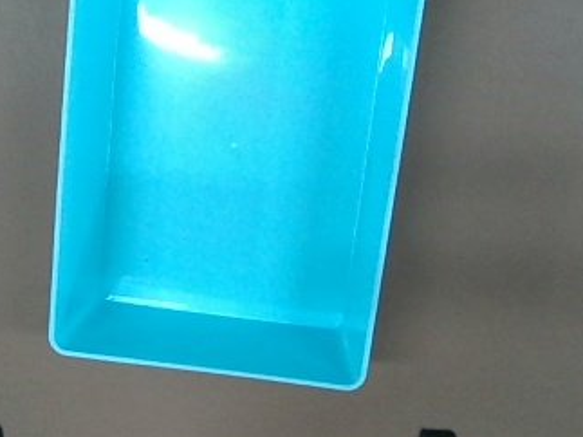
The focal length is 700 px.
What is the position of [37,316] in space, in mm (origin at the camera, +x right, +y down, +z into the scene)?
(-230, 89, 622)

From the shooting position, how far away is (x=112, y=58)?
22.33 inches

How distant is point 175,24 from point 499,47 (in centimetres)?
26.7

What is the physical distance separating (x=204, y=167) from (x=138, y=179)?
5.9cm

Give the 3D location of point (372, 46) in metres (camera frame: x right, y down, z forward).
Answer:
(0.066, -0.142, 0.577)

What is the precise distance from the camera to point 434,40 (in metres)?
0.58

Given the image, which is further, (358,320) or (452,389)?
(452,389)

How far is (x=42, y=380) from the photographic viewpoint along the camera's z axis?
2.082 feet

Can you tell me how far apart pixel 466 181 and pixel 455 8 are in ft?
0.47

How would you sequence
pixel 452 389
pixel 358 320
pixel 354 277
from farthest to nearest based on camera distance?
pixel 452 389 → pixel 354 277 → pixel 358 320

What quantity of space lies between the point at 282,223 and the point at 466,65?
202 mm

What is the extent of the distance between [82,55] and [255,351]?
26.7 cm

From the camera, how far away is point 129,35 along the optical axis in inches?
22.49

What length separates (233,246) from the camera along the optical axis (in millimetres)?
611

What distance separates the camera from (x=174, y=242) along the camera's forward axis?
0.61 meters

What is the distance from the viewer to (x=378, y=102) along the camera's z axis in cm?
57.9

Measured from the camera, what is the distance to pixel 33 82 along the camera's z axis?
22.77 inches

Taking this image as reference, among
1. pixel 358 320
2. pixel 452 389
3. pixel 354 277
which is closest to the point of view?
pixel 358 320

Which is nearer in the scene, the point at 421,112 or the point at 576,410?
the point at 421,112

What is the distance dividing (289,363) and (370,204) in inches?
5.57

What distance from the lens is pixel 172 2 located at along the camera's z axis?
22.32 inches

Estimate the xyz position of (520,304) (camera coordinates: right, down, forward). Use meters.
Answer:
(0.201, 0.075, 0.627)
